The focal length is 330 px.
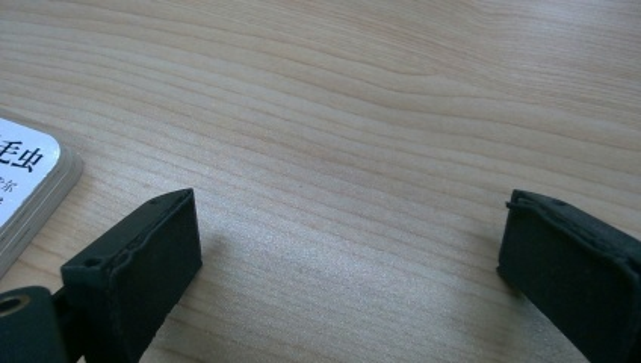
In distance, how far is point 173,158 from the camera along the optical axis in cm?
11.4

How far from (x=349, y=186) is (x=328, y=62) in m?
0.057

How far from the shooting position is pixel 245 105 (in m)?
0.125

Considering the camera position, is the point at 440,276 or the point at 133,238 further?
the point at 440,276

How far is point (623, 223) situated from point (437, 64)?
0.271 ft

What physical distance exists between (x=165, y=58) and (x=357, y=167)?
93 mm

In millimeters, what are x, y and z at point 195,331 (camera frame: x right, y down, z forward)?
(-34, 41, 89)

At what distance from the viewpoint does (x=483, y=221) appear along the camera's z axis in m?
0.102

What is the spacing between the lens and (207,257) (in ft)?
0.322

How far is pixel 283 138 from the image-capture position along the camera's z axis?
0.384ft

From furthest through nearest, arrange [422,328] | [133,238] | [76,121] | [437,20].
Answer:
1. [437,20]
2. [76,121]
3. [422,328]
4. [133,238]

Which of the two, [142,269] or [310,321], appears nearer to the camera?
[142,269]

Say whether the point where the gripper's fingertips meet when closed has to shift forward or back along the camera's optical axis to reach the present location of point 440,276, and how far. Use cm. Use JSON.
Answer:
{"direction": "back", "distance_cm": 1.8}

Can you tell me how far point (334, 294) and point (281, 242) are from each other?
0.071ft

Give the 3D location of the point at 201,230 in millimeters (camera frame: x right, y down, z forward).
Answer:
(-37, 15, 102)

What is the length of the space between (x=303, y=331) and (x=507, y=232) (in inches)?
2.29

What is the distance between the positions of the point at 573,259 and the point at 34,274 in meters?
0.137

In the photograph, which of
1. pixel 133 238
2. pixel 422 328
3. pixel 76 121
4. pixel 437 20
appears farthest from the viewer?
pixel 437 20

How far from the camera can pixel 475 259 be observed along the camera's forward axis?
9.7cm

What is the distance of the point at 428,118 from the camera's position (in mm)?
121

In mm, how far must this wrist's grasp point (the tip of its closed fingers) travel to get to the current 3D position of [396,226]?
20

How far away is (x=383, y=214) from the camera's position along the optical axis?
0.104 metres

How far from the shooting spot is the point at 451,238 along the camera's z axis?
0.100 meters

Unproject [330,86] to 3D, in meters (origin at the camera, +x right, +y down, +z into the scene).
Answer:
(0.004, -0.037, 0.128)

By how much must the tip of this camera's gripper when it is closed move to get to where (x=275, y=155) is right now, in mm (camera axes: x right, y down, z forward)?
(-24, -16, 2)

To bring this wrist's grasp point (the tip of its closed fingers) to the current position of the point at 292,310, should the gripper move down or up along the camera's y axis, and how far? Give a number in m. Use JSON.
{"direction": "down", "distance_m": 0.029}

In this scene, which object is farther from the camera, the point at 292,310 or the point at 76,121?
the point at 76,121
